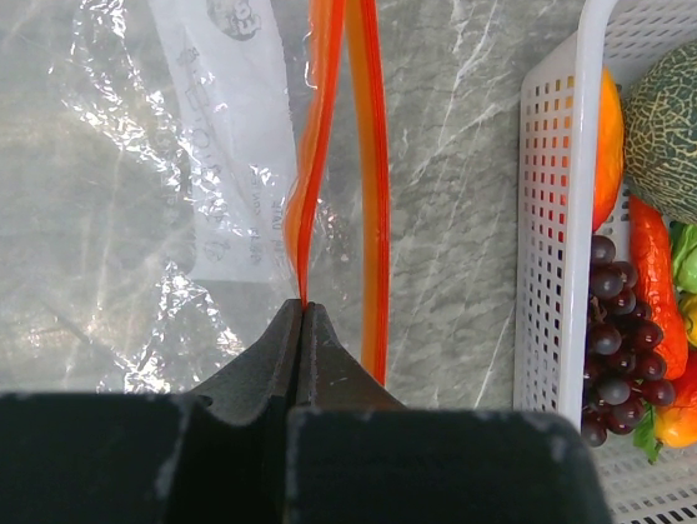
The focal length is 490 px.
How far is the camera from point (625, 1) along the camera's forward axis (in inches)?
9.76

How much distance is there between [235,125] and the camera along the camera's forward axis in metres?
0.292

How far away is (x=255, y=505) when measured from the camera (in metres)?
0.061

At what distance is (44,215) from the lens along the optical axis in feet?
0.894

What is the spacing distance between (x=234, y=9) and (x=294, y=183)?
107 millimetres

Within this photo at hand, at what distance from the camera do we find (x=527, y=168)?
1.082 ft

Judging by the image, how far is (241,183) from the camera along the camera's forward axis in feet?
0.983

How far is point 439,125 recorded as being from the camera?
0.328 m

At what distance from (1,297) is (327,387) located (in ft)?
0.906

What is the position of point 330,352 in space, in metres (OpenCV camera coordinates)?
(-0.004, 0.019, 0.102)

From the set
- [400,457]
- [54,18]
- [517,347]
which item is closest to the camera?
[400,457]

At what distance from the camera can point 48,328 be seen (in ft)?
0.938

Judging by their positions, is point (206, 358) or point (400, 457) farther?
point (206, 358)

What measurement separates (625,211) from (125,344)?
14.40 inches

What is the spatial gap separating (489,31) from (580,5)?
7.2 centimetres

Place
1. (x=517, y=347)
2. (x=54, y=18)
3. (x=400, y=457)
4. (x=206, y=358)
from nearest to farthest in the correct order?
(x=400, y=457) → (x=54, y=18) → (x=206, y=358) → (x=517, y=347)

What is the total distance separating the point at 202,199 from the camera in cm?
29.5

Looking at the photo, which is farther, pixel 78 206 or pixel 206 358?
pixel 206 358

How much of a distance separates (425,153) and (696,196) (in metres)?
0.161

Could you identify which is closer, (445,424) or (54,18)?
(445,424)

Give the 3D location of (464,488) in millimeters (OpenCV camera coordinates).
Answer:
(7, 14, 31)

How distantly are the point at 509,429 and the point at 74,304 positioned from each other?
0.309m

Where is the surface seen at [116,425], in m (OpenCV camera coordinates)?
(-0.016, 0.011, 0.032)
